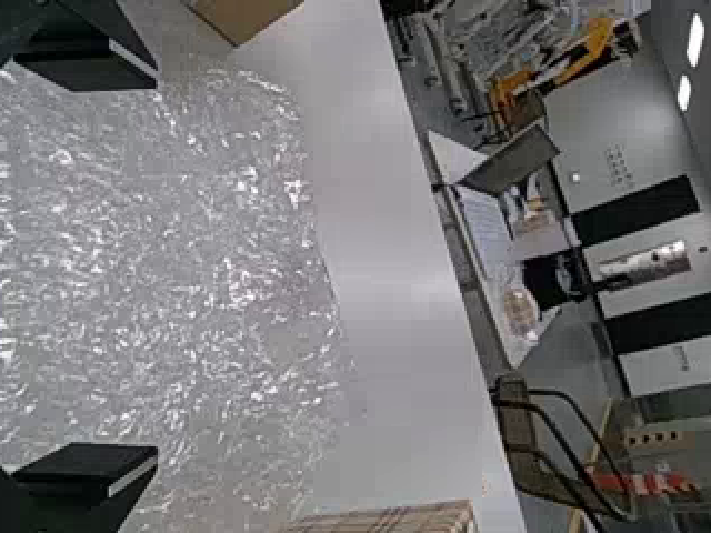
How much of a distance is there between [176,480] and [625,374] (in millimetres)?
9651

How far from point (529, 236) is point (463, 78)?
395.3 cm

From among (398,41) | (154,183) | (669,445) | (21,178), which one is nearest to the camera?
(21,178)

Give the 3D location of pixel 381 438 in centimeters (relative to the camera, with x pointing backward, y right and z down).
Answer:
(-37.4, 2.0, 13.4)

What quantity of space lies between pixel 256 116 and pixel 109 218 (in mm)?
149

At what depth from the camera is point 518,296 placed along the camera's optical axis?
1.192m

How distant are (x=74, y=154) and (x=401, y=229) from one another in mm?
356

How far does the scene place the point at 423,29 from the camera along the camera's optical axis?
399.7 cm

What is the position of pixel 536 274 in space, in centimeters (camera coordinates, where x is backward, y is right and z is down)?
(-145.6, 56.1, 2.4)

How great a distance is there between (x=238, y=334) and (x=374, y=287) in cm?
18.3

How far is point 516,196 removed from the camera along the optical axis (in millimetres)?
1736

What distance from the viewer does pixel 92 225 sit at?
229 mm

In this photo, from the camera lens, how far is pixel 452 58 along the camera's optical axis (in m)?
4.659

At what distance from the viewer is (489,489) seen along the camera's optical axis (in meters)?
0.514

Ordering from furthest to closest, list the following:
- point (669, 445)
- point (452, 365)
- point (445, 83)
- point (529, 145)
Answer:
point (669, 445), point (445, 83), point (529, 145), point (452, 365)

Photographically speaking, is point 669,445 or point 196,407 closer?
point 196,407

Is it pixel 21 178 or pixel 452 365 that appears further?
pixel 452 365

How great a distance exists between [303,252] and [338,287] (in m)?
0.054

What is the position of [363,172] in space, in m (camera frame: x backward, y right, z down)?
(-0.506, 0.009, -0.099)

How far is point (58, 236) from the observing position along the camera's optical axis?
0.707 feet

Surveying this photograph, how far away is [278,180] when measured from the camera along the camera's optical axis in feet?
1.155

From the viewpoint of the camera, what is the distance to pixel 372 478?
0.349 m

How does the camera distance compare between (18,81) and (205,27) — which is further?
(205,27)
